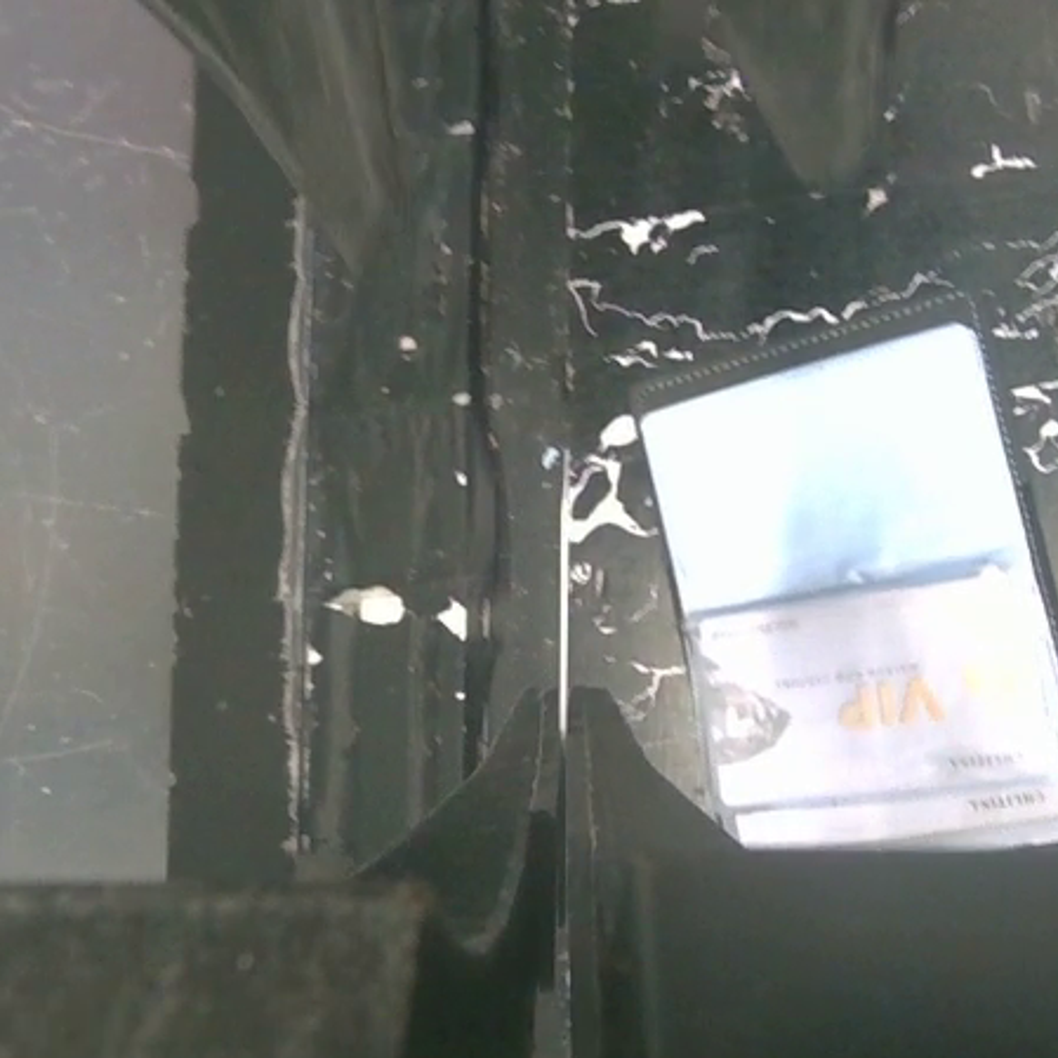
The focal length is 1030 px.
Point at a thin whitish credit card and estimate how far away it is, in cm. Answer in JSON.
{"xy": [882, 696], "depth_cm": 27.8}
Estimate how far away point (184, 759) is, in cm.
36.9
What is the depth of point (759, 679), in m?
0.290
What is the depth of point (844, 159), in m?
0.155
